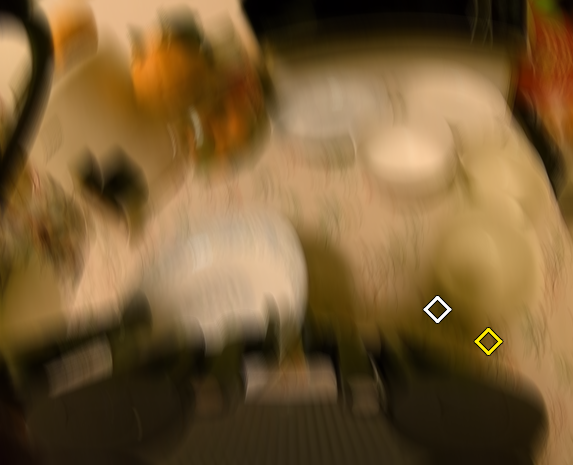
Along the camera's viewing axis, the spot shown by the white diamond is 19.9 cm out.
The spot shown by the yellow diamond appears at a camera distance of 16.7 cm.
